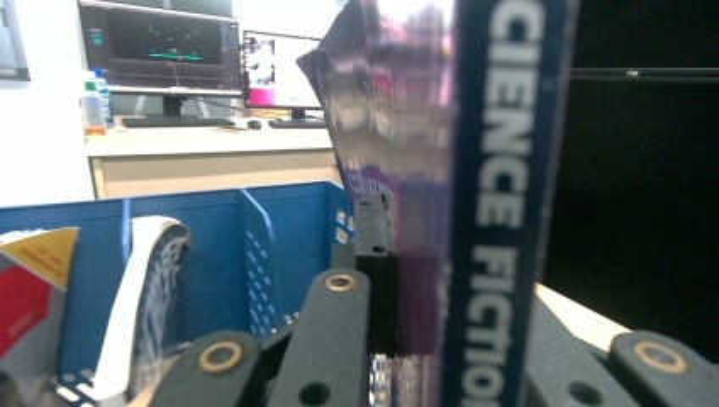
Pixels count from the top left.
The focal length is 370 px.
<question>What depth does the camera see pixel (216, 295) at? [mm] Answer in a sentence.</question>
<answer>The distance from the camera to pixel (216, 295) is 321 mm.</answer>
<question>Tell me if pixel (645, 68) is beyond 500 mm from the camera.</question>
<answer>yes</answer>
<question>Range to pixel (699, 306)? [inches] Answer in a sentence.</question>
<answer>The distance from the camera to pixel (699, 306) is 41.3 in.</answer>
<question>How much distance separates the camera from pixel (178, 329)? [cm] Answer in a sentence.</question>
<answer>The range from the camera to pixel (178, 329) is 29.6 cm.</answer>
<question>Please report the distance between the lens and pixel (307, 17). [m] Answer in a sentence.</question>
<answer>From the viewpoint of this photo, pixel (307, 17) is 2.363 m away.</answer>
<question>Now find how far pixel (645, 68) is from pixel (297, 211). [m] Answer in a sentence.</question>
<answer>The estimated distance from pixel (645, 68) to pixel (297, 211) is 1.295 m.</answer>
